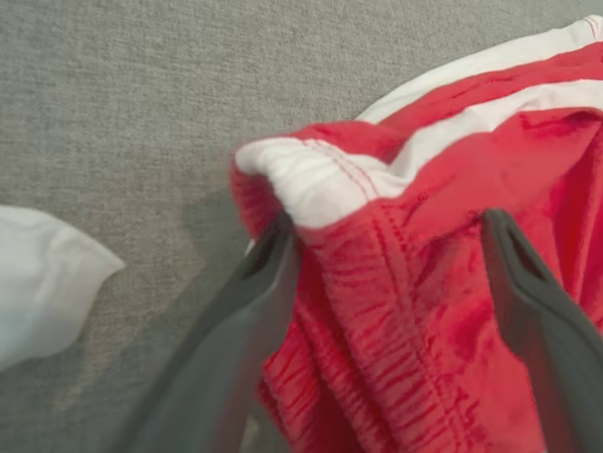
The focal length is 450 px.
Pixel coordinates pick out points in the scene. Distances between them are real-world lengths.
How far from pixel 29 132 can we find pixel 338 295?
82mm

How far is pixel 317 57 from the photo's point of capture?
15.2 centimetres

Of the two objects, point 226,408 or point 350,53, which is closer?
point 226,408

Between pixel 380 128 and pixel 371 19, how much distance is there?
0.180ft

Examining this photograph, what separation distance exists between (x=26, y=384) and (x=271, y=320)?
0.06 metres

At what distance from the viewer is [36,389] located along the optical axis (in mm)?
105

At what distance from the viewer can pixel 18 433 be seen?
0.10 metres

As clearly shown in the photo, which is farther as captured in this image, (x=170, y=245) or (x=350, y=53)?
(x=350, y=53)

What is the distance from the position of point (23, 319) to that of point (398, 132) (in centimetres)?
11.3

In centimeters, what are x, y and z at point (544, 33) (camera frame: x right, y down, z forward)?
(13.3, -10.7, 21.7)

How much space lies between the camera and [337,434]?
0.380 ft

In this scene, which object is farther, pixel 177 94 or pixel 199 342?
pixel 177 94

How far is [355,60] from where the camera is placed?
0.521ft

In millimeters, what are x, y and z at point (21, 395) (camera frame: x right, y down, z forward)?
(-59, 36, 104)

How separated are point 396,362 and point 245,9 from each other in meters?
0.12

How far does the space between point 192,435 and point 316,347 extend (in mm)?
52

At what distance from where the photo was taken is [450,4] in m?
0.19

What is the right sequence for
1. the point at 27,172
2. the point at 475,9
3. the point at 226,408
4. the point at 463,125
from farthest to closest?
the point at 475,9
the point at 463,125
the point at 27,172
the point at 226,408

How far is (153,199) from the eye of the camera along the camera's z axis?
12.1 centimetres

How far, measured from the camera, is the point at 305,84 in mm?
147

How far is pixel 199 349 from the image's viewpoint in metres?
0.07

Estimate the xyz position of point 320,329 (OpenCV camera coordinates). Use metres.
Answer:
(0.005, 0.026, 0.113)

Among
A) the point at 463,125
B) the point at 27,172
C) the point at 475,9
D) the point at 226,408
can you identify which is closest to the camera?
the point at 226,408
